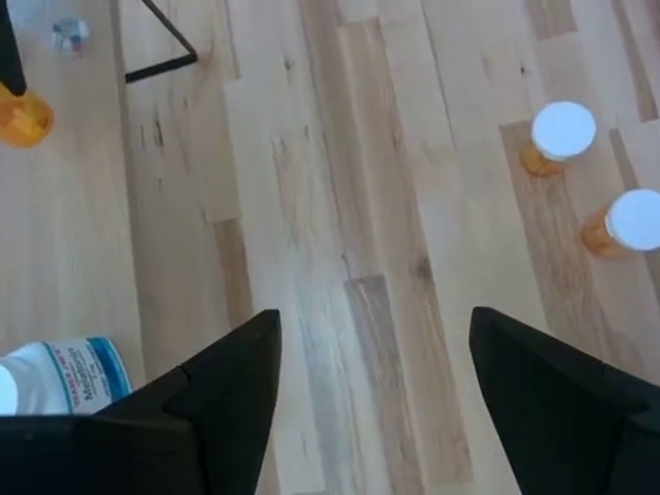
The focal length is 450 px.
From the camera's view, does putting your hand on the right side of the bottle located at (62, 377) and pushing move the bottle located at (62, 377) toward the white cap located at (564, 125)? No.
After mirroring the image horizontally, which of the two has the larger x coordinate, the bottle located at (62, 377) or the white cap located at (564, 125)? The bottle.
